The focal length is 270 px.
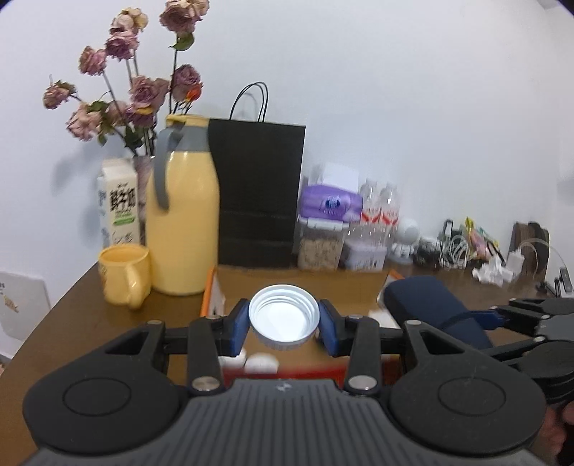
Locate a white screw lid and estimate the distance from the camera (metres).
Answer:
(283,317), 0.134 metres

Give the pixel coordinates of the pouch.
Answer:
(423, 305)

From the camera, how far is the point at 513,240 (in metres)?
0.902

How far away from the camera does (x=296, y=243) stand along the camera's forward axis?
644 millimetres

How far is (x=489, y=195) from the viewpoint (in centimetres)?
80.9

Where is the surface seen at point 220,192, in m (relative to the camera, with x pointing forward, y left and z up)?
(0.560, 0.139, 0.102)

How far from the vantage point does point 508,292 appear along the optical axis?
563mm

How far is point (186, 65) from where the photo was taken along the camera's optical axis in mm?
399

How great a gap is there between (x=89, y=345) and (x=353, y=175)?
25.27 inches

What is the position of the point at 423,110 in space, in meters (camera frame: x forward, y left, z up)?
(0.676, -0.425, 0.396)

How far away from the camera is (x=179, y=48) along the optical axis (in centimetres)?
32.8

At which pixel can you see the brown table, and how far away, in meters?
[72,315], 0.319 meters

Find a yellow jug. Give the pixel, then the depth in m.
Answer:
(183, 222), 0.417 m

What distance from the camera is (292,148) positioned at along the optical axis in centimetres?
54.3

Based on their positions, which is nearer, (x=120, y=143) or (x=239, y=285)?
(x=239, y=285)

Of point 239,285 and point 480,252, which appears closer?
point 239,285

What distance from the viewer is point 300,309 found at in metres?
0.138

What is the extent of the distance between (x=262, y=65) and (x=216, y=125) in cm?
22.5

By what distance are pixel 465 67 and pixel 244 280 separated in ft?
3.307

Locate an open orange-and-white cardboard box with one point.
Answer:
(212, 298)

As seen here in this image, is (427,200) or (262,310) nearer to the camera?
(262,310)

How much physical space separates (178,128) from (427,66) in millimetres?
766
